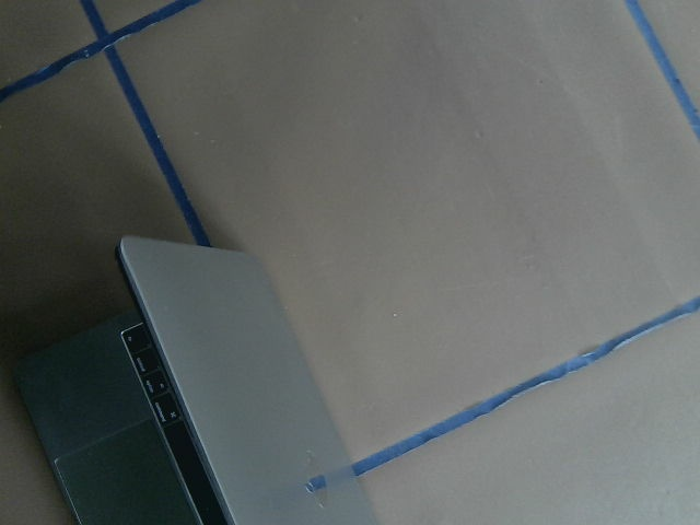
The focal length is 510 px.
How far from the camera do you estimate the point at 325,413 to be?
396 millimetres

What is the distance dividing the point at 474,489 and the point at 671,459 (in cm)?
15.6

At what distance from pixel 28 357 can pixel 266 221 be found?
22.2cm

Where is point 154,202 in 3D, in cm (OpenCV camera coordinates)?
(-16.0, -5.1, 41.6)

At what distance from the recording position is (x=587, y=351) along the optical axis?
1.319 ft

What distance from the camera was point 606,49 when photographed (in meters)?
0.411

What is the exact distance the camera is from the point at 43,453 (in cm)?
41.1

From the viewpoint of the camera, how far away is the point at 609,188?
407mm

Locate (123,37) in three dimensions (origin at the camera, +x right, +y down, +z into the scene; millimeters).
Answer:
(-189, -189, 421)

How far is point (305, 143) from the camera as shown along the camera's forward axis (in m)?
0.414

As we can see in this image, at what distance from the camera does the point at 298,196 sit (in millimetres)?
413

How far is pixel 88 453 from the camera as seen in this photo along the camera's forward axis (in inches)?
15.97

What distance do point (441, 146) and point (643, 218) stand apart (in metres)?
0.171

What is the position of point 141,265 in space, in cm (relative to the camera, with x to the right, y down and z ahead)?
(-8.4, 0.0, 20.4)

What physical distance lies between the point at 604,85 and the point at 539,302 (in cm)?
18.3

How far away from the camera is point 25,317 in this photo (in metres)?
0.416

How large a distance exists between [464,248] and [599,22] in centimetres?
21.6

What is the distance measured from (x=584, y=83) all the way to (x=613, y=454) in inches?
11.66
